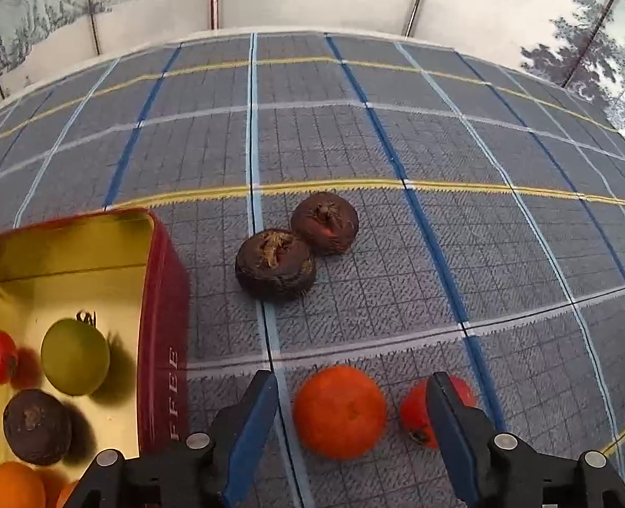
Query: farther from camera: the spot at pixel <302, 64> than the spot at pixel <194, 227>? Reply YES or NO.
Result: YES
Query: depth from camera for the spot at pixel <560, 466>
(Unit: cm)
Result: 5.0 centimeters
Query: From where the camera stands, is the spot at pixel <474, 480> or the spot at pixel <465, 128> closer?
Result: The spot at pixel <474, 480>
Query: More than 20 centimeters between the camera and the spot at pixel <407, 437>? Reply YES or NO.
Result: NO
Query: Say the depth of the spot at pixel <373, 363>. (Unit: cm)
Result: 14.5 centimeters
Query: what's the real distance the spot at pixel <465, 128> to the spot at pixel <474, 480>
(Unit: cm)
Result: 30.4 centimeters
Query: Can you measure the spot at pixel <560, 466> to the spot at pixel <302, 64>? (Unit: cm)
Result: 39.0 centimeters
